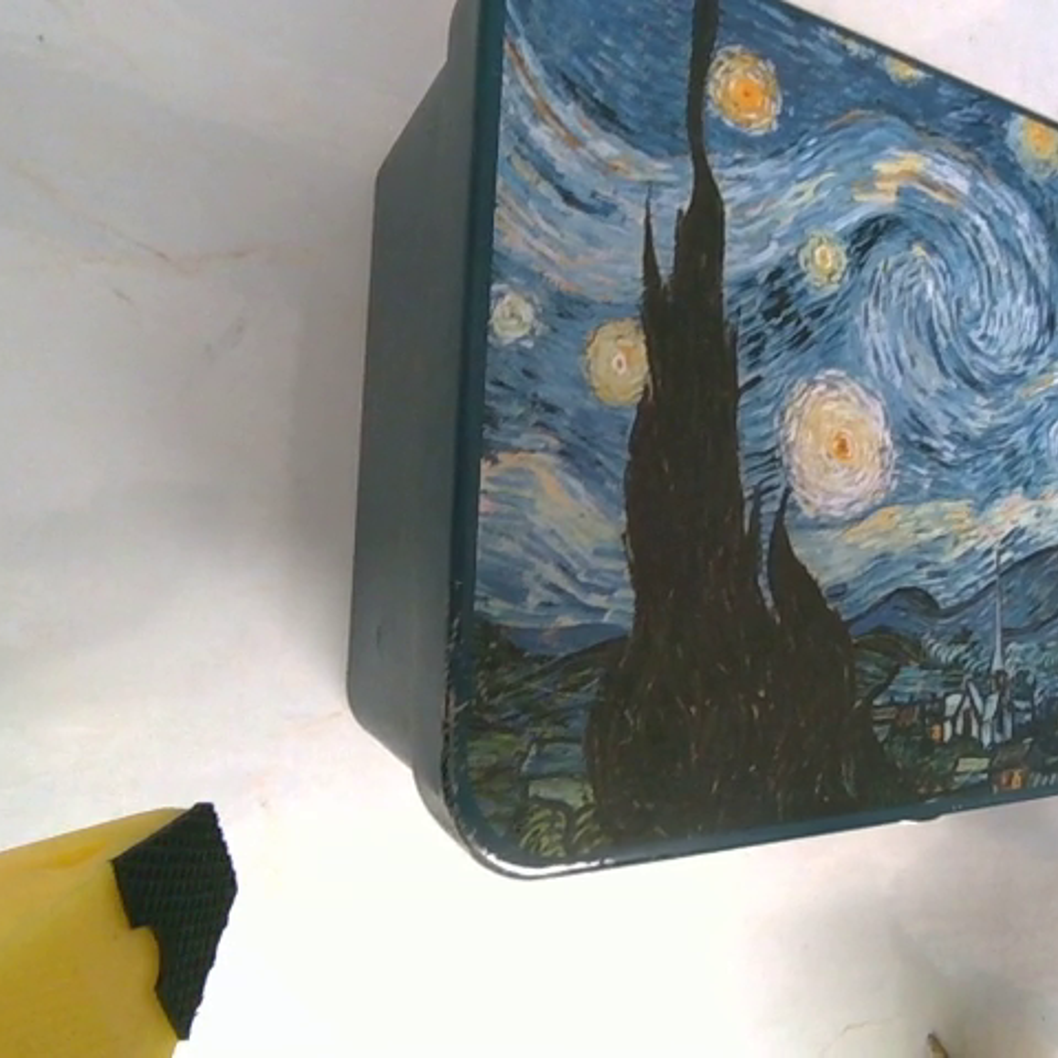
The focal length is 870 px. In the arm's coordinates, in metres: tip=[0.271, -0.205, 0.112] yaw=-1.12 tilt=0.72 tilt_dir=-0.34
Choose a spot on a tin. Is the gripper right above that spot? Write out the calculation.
Tin: at (856, 441)
Where the gripper would land: (560, 802)
Offset right in the picture ≈ 0.051 m
Offset up in the picture ≈ 0.050 m
Picture right, in the arm's axes = (cos(yaw), sin(yaw)) = (cos(-1.12), sin(-1.12)) = (0.436, -0.900)
Picture up, in the arm's axes = (-sin(yaw), cos(yaw)) = (0.900, 0.436)
Move = offset right × picture right + offset up × picture up = 0.051 × (0.436, -0.900) + 0.050 × (0.900, 0.436) = (0.067, -0.024) m
New position = tip + move = (0.271, -0.205) + (0.067, -0.024) = (0.338, -0.229) m
Length of the move = √(0.067² + (-0.024)²) = 0.071 m
Lined up (within 0.02 m)? 0.071 ≥ 0.02, so no
